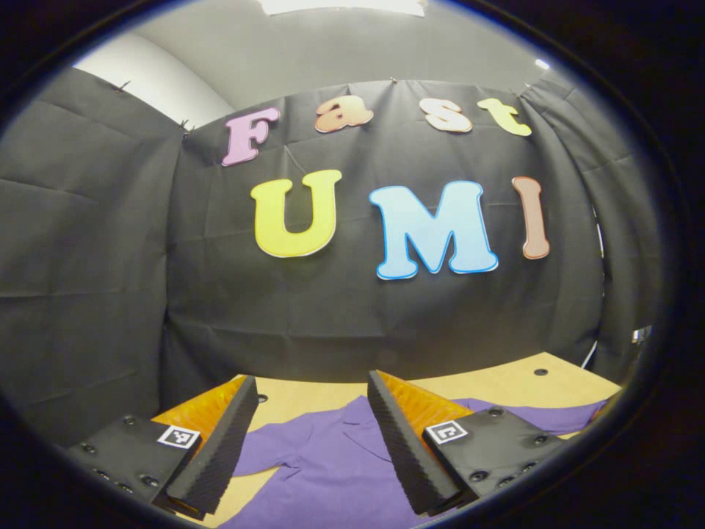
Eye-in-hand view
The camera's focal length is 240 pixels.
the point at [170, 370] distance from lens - 304 mm
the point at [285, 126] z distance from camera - 330 mm
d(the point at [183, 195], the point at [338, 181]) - 283 mm
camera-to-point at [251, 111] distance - 334 mm
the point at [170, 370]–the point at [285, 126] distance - 562 mm
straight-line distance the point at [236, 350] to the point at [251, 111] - 500 mm
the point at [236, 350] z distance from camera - 314 mm
